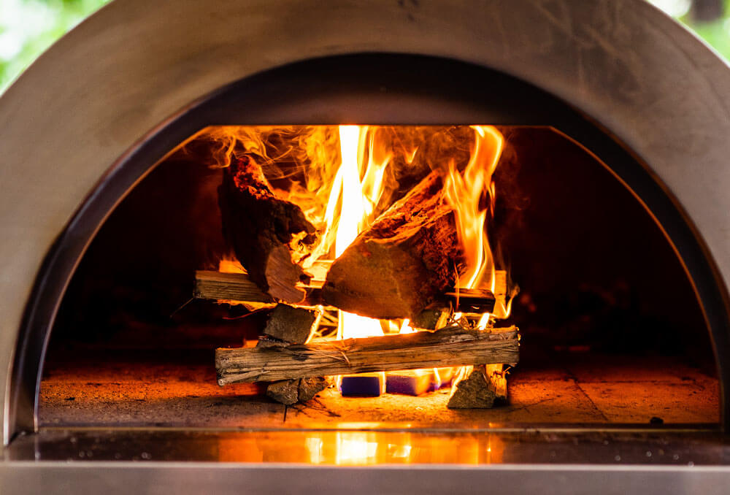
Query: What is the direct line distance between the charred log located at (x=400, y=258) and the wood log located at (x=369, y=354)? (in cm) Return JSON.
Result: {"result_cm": 8.5}
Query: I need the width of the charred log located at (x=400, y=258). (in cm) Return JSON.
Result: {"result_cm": 7.6}
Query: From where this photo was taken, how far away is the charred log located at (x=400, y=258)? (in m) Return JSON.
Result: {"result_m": 0.833}
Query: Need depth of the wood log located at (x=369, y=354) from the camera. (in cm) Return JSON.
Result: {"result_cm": 85.6}
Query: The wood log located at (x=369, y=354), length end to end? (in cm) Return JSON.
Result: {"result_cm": 24.6}
